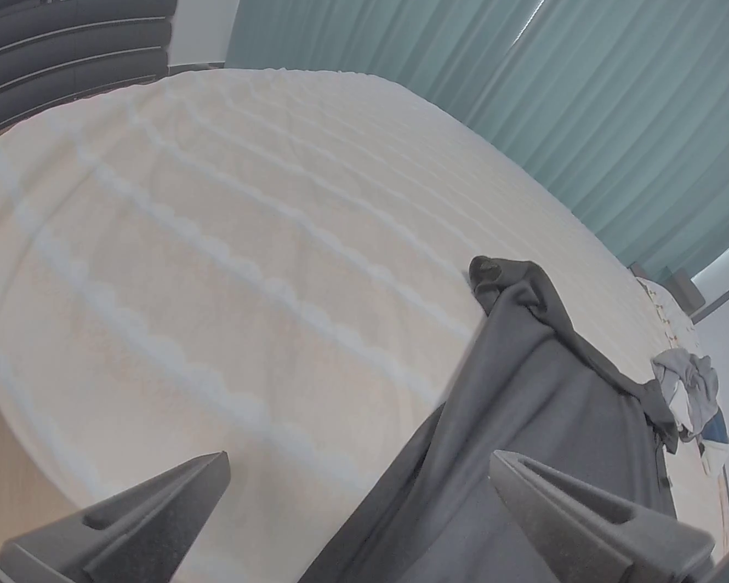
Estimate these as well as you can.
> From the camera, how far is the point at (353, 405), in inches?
6.5
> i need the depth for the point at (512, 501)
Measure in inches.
2.7
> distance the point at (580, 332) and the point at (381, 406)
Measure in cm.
37.0
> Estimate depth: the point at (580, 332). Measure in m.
0.364
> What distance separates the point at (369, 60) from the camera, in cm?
136.6
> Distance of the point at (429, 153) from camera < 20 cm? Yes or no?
no
